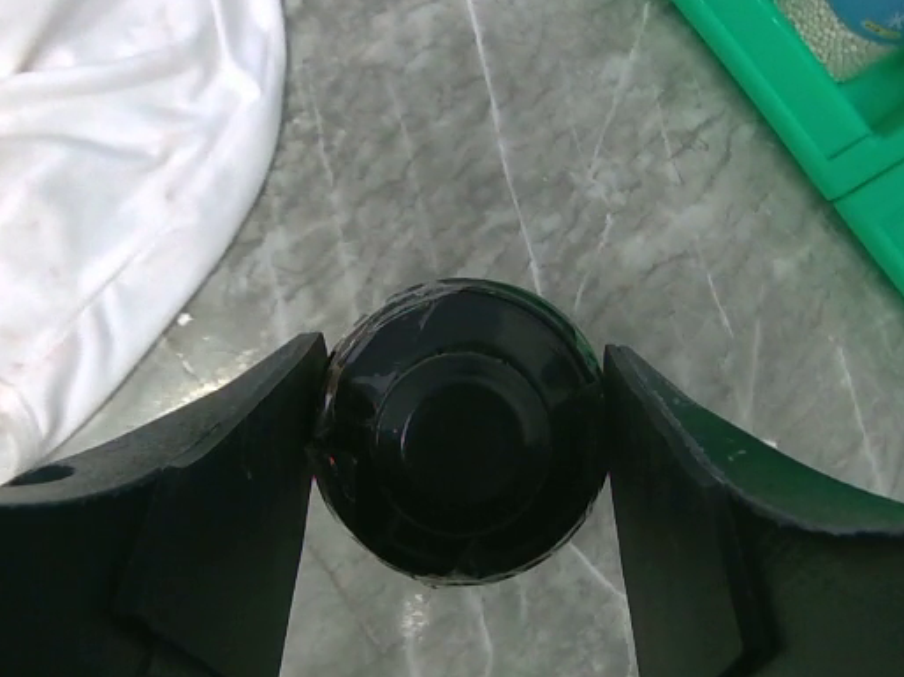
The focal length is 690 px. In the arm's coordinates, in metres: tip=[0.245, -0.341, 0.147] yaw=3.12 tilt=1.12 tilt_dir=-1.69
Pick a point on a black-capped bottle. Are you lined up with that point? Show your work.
Black-capped bottle: pixel (461, 456)
Where the gripper would land, going straight down: (469, 357)
Offset right in the image ≈ -0.005 m
Offset up in the image ≈ -0.020 m
Image right, in the arm's axes = (cos(yaw), sin(yaw)) = (cos(3.12), sin(3.12)) = (-1.000, 0.022)
Image up, in the arm's axes = (-sin(yaw), cos(yaw)) = (-0.022, -1.000)
Move = offset right × image right + offset up × image up = -0.005 × (-1.000, 0.022) + (-0.020) × (-0.022, -1.000) = (0.005, 0.020) m
Target = tip + move = (0.245, -0.341) + (0.005, 0.020) = (0.250, -0.321) m
Distance to move = √(0.005² + 0.020²) = 0.021 m
Lined up (within 0.02 m)? 0.021 ≥ 0.02, so no
